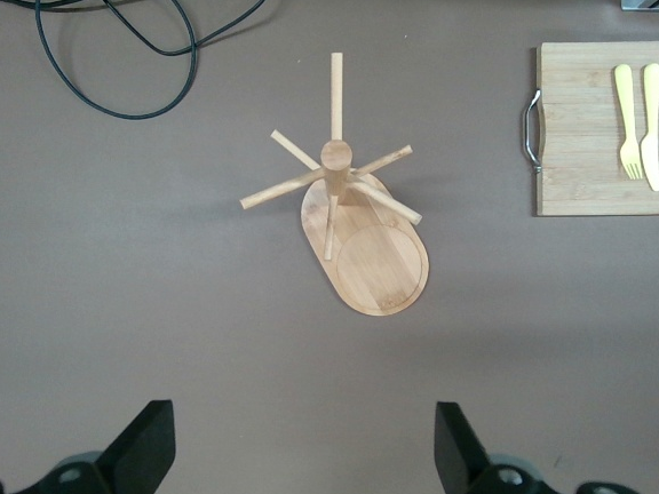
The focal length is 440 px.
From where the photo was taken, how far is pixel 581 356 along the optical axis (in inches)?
24.82

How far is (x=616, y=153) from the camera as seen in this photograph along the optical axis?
614mm

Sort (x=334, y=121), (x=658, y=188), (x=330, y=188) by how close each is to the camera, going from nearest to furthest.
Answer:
(x=334, y=121) → (x=330, y=188) → (x=658, y=188)

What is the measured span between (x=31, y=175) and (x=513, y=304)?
714mm

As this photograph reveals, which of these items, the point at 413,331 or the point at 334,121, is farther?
the point at 413,331

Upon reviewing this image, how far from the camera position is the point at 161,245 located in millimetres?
634

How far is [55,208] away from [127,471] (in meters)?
0.63

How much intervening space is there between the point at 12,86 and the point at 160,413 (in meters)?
0.69

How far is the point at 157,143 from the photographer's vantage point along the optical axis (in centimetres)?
63.4

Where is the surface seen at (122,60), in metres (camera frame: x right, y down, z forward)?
(-0.293, -0.266, 0.634)

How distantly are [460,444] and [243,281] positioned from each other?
0.54 m

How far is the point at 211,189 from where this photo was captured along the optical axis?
0.63 meters

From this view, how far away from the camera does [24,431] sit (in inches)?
24.94

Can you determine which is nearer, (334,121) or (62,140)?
(334,121)

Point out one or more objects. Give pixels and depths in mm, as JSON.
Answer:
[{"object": "table", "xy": [303, 439], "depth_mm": 634}]

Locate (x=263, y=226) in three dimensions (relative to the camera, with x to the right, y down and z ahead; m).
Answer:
(-0.094, -0.028, 0.634)

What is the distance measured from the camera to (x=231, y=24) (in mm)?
632

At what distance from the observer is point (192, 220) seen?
63.4cm
